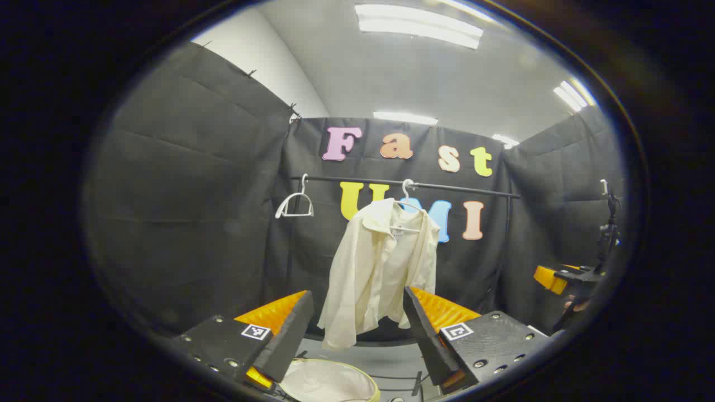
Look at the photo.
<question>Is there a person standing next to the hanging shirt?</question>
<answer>No, nobody's there.</answer>
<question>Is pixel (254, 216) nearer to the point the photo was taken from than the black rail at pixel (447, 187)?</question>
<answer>Nope</answer>
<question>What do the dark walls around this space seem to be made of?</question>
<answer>Black fabric</answer>
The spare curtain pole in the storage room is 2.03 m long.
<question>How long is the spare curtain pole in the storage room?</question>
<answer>The spare curtain pole is 2.03 m long.</answer>
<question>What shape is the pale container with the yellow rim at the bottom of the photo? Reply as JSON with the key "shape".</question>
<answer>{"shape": "round"}</answer>
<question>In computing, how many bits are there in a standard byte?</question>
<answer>Eight bits</answer>
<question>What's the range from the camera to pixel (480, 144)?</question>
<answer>About 1.23 m</answer>
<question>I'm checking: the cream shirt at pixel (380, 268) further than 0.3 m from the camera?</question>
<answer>Yep</answer>
